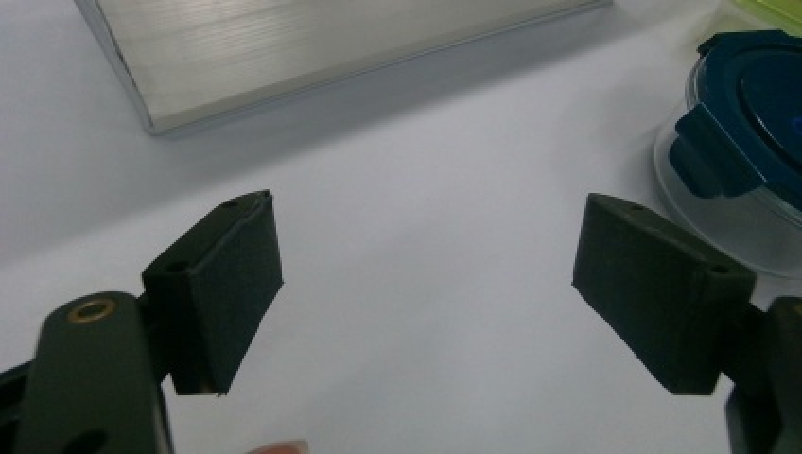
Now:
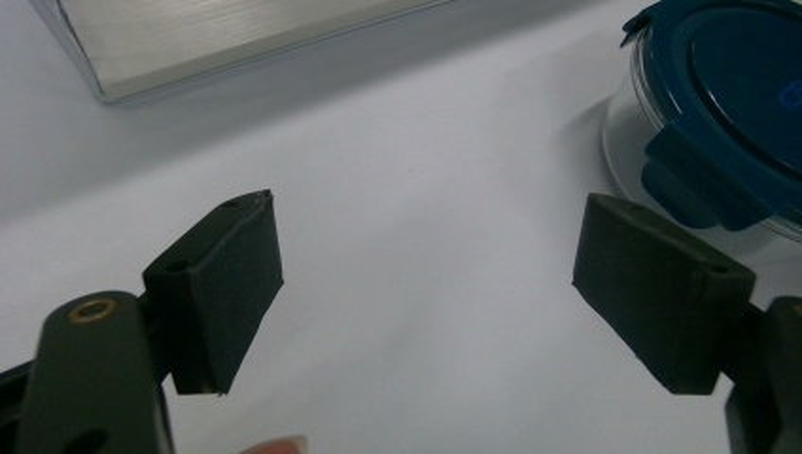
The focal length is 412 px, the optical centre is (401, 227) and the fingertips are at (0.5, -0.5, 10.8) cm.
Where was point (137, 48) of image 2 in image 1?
[184, 85]
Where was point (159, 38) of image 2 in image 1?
[204, 77]
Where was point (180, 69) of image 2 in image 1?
[222, 104]
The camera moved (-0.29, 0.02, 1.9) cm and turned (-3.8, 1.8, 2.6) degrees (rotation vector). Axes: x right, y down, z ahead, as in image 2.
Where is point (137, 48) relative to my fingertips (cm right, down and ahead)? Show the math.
Match in image 1: (184, 85)
Lens distortion: small
With the camera's turn undone = (184, 85) rotated by (3.8, -1.8, -2.6) degrees = (154, 62)
Parallax in x = 154 - 137 = 17 px
Pixels from centre = 154 - 401 = -247 px
Depth = (focal length · move right - pixels from centre · move ahead) / parallax = (412 · (-0.29) - (-247) · 1.9) / 17 = (-119.48 - (-469.3)) / 17 = 349.82 / 17 = 20.6 cm
Right of the camera ≈ -13.4 cm
Down from the camera ≈ -9.1 cm
From the fingertips = (right, down, depth) - fingertips = (-13.4, -9.1, 20.6) - (0.5, -0.5, 10.8) = (-13.9, -8.6, 9.8) cm
If I closed now, would that point be between the fingertips? no
